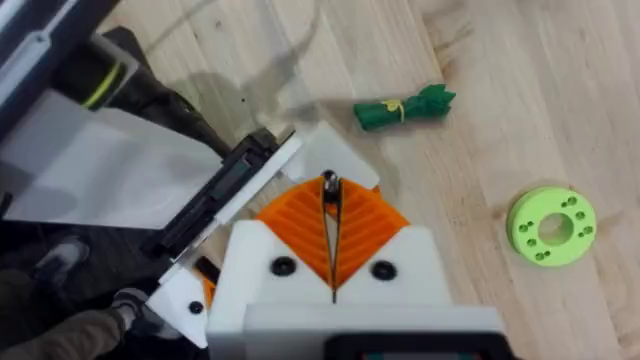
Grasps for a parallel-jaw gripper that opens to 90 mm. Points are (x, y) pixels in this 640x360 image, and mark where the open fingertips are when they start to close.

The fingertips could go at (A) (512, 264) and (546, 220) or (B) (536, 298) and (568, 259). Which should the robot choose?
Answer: A

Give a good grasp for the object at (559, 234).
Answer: [[520, 264], [547, 221]]

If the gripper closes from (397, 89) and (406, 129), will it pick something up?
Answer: Yes

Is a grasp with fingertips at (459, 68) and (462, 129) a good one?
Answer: No

